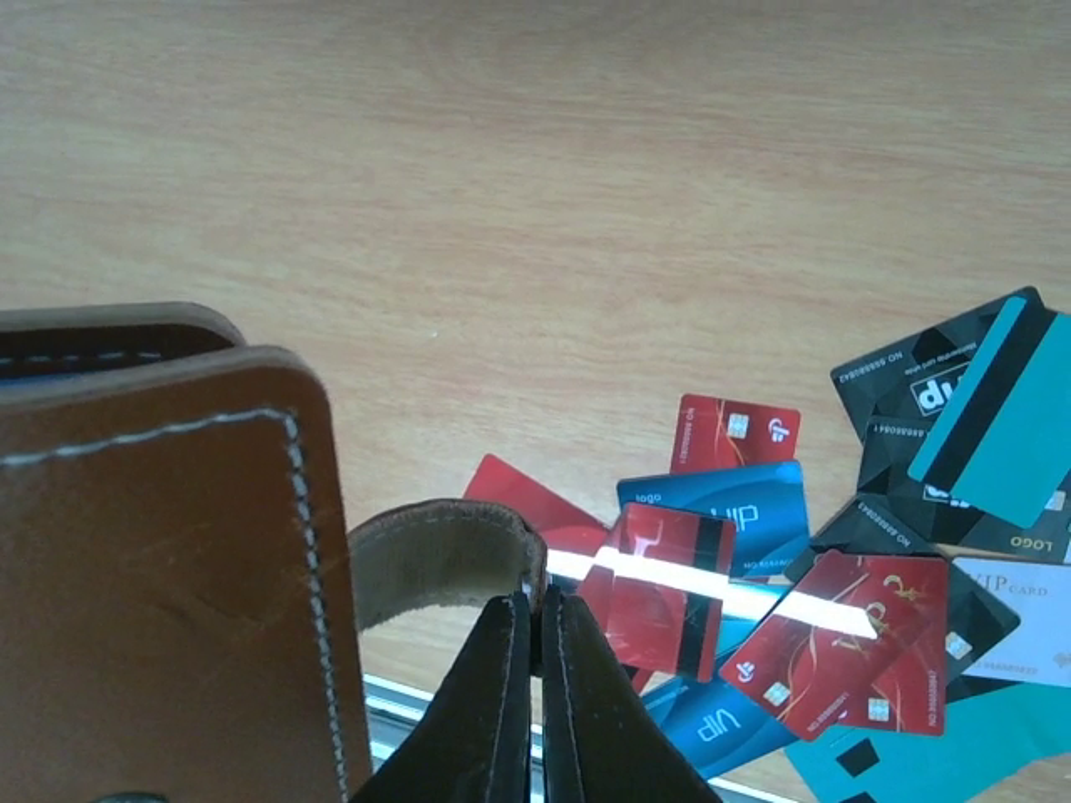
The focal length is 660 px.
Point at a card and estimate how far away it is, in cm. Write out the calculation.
Pixel: (723, 434)
Edges: (677, 432), (794, 450)
Apparent size = sqrt((794 - 677)^2 + (450 - 432)^2) = 118 px
True size: about 5.3 cm
Distance = focal length * true size / apparent size = 660 * 5.3 / 118 = 29.6 cm
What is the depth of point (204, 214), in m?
0.362
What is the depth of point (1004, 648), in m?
0.286
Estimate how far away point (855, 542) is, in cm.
29.6
